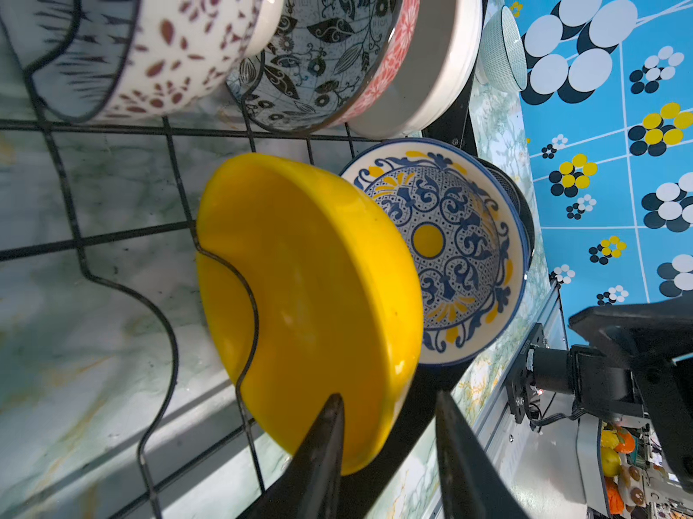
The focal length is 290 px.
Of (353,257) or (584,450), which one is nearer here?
(353,257)

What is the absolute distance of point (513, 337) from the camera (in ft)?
1.496

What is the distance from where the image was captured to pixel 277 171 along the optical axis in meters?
0.094

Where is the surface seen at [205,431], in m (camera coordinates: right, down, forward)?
(-0.067, 0.078, 0.156)

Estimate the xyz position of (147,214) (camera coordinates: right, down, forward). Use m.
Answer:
(-0.089, -0.020, 0.146)

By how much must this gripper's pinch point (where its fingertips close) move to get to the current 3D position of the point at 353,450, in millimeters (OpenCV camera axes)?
(-10, 14, 4)

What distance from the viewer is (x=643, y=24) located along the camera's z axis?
461 mm

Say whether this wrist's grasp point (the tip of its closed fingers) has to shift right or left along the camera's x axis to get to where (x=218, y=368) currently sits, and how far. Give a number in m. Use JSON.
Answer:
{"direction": "left", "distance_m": 0.077}

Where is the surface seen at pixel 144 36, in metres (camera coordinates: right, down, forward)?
(-0.046, -0.048, 0.071)

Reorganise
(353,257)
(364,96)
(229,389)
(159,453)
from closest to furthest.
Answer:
1. (353,257)
2. (364,96)
3. (159,453)
4. (229,389)

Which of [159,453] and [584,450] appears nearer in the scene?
[159,453]

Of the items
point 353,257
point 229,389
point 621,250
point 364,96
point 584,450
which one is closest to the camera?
point 353,257

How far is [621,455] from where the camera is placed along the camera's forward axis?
0.651 metres

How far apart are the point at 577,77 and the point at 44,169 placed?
821mm

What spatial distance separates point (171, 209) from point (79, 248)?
0.043 meters

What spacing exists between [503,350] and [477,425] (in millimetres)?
125

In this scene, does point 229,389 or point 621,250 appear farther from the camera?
point 621,250

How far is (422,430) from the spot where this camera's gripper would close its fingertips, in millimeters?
71

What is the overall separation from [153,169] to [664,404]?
11.38 inches

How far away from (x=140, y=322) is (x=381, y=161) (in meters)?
0.137

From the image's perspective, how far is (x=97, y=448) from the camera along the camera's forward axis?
0.132 meters

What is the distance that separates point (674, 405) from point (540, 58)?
2.411 ft

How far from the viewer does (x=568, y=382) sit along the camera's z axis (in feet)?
1.344

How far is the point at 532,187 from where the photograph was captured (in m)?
0.600

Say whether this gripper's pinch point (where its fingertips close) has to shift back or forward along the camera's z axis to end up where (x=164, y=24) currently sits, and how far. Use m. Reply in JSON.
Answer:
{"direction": "back", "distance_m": 0.025}

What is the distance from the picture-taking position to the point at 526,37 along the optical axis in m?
0.605

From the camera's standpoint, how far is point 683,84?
0.440 meters
